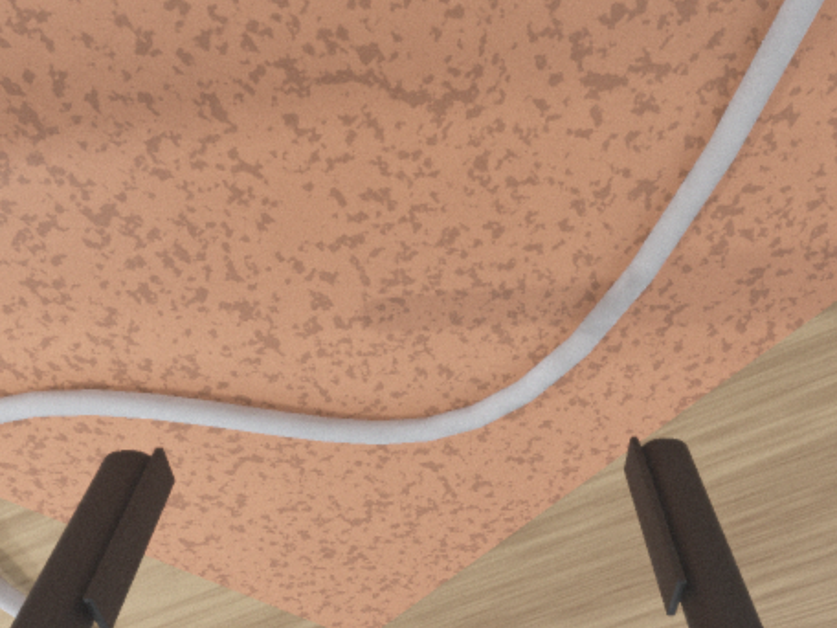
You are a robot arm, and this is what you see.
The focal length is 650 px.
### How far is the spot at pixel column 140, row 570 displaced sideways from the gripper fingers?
9.8 cm left

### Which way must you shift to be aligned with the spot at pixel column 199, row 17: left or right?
left

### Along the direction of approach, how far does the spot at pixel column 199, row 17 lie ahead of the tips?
4.8 cm

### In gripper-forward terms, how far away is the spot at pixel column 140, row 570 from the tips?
4.5 cm

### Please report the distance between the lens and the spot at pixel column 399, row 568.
23.4 cm

